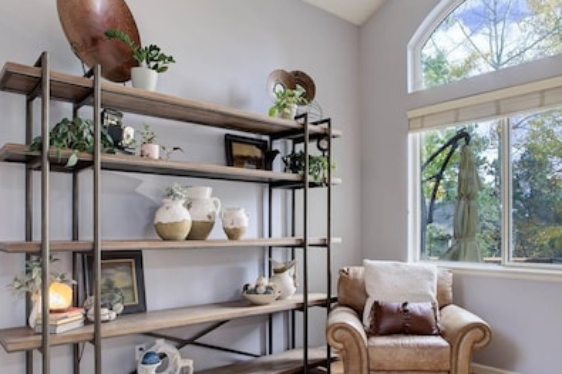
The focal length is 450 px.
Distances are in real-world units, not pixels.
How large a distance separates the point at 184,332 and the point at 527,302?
2.44m

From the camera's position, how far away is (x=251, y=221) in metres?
3.59

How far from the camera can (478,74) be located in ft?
11.4

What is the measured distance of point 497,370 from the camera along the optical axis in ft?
10.4

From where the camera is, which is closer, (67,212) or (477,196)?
(67,212)

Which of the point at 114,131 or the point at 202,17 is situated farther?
the point at 202,17

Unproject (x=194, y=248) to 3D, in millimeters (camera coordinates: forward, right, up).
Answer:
(3084, -559, -410)

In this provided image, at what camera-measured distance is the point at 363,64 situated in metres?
4.40

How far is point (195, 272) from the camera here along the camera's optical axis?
3257 mm

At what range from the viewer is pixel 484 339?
8.64 ft

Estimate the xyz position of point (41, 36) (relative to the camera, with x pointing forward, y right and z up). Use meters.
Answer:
(2.85, -1.33, 0.84)

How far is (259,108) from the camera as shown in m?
3.67

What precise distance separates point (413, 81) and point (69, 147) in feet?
9.25

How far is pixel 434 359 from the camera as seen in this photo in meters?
2.66

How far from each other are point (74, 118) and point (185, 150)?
0.80 meters

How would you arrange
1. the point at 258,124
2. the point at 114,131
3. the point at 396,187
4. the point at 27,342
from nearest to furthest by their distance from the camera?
the point at 27,342 < the point at 114,131 < the point at 258,124 < the point at 396,187

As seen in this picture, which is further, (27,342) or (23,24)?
(23,24)

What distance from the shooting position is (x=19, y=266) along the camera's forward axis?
2659mm

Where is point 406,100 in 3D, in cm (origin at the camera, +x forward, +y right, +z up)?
(399, 112, 77)

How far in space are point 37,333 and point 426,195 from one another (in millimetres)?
2977

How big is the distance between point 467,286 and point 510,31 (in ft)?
6.56

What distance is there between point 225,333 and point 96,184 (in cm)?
151

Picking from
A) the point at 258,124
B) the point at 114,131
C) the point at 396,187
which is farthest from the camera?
the point at 396,187
